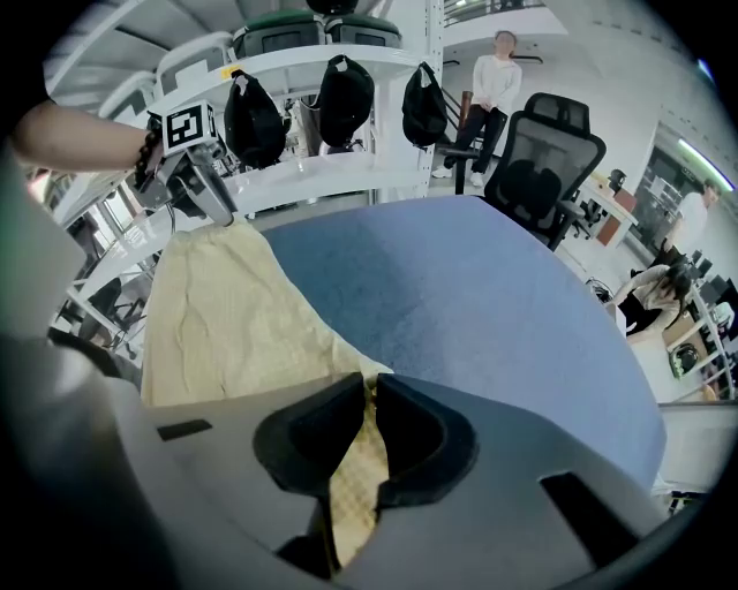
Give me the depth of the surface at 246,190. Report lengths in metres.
The camera is 0.521 m from the surface at 246,190.

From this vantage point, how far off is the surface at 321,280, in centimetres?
Somewhere near 18.9 cm.

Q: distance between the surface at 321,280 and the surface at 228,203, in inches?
I get 9.5 in.

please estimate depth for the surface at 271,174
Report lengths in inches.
About 25.1 in.

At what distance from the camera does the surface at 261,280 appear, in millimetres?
168 mm.

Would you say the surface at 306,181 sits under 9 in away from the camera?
Nope

